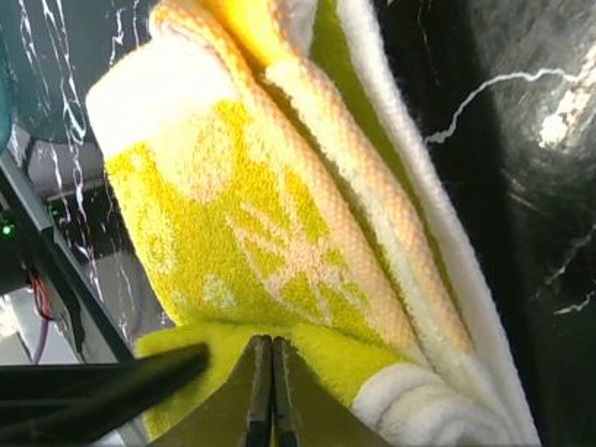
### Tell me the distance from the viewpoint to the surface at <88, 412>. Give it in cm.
14.0 cm

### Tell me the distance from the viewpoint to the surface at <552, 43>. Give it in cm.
8.0 cm

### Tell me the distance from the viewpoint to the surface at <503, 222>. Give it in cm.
9.5 cm

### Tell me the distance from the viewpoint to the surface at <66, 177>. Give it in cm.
31.6 cm

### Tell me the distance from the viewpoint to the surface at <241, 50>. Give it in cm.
10.2 cm

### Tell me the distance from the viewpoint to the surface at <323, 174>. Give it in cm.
10.6 cm

